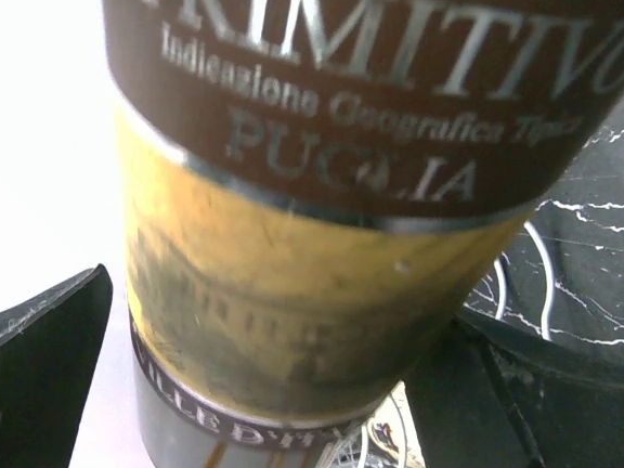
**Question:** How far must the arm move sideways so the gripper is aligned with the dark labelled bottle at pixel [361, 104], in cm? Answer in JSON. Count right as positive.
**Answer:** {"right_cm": 1.3}

